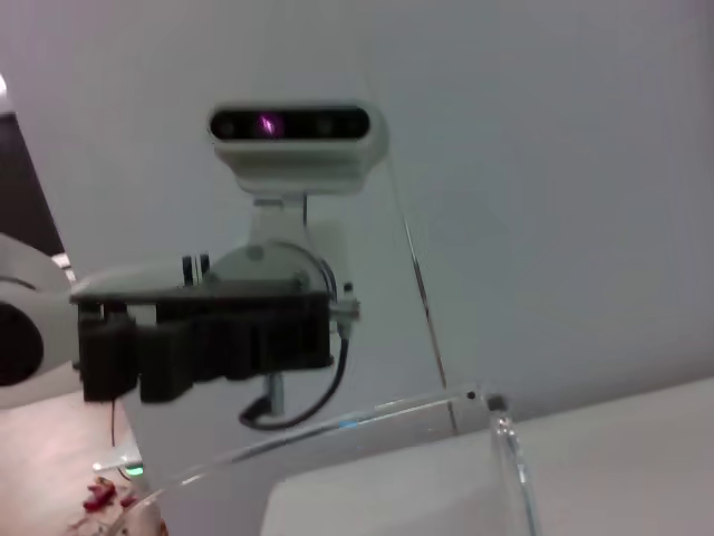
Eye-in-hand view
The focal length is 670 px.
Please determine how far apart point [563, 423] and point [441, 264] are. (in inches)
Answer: roughly 8.5 inches
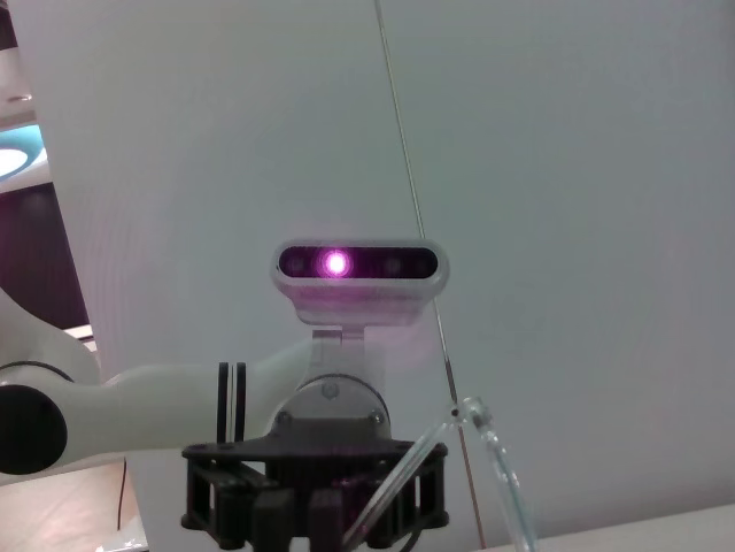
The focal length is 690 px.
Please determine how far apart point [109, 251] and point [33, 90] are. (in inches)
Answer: roughly 7.4 inches
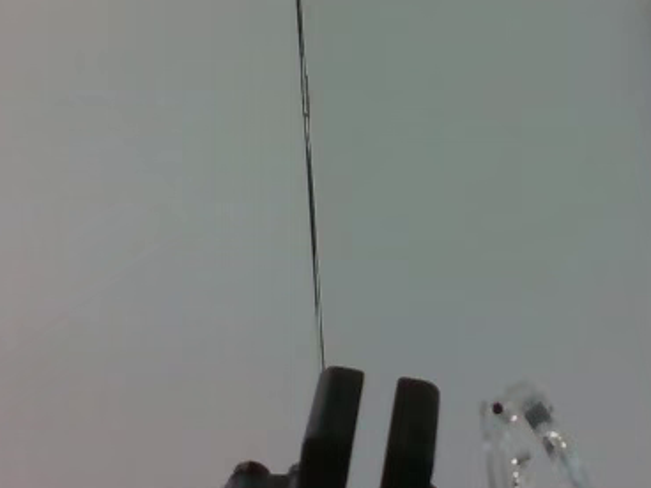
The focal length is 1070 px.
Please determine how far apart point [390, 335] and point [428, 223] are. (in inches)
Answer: roughly 4.1 inches
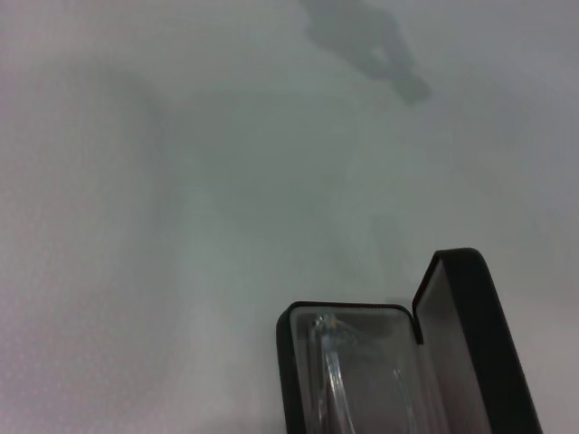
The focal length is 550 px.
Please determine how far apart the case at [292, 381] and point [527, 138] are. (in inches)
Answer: roughly 10.0 inches
